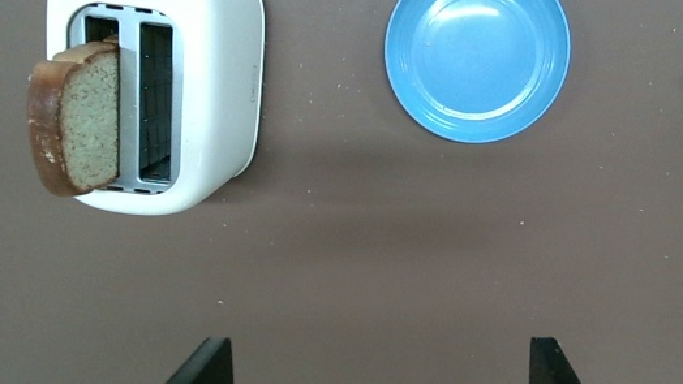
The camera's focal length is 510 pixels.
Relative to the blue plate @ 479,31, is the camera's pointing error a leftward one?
Yes
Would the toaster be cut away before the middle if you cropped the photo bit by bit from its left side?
Yes
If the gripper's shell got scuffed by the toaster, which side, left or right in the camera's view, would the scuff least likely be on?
Right
